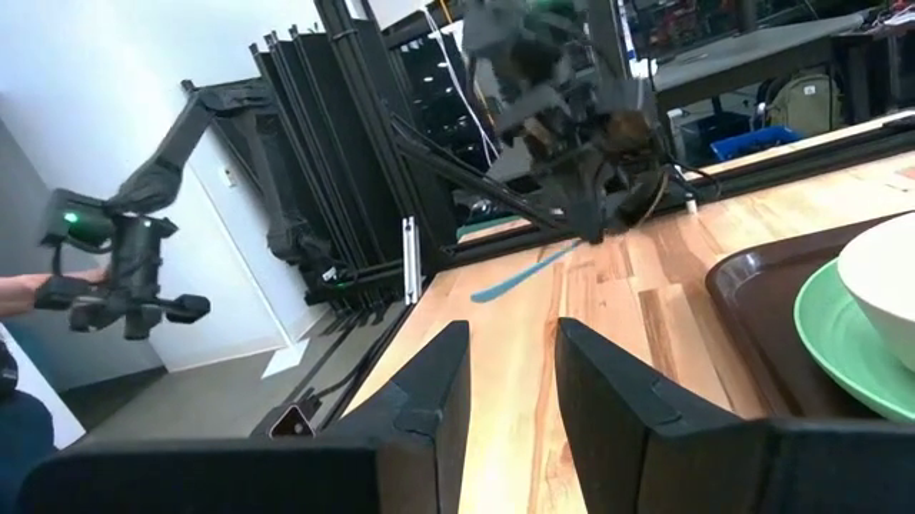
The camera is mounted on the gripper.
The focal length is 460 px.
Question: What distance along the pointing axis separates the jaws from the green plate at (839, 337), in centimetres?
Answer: Approximately 17.4 cm.

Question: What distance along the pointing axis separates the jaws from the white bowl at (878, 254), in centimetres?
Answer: Approximately 19.3 cm.

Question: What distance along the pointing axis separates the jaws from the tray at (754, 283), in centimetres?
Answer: Approximately 30.4 cm.

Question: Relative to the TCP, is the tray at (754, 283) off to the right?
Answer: Yes.

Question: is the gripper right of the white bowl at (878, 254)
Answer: No.

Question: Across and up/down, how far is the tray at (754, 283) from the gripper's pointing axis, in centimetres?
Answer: Right by 26.4 cm and down by 12.0 cm.

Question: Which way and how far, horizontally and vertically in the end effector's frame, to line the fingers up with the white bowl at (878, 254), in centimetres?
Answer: Right by 26.7 cm and down by 5.0 cm.

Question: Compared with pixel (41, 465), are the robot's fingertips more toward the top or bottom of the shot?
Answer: Top.

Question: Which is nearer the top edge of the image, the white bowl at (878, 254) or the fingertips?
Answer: The white bowl at (878, 254).

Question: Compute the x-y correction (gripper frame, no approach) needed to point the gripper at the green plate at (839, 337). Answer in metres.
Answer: Right by 0.241 m and down by 0.102 m.

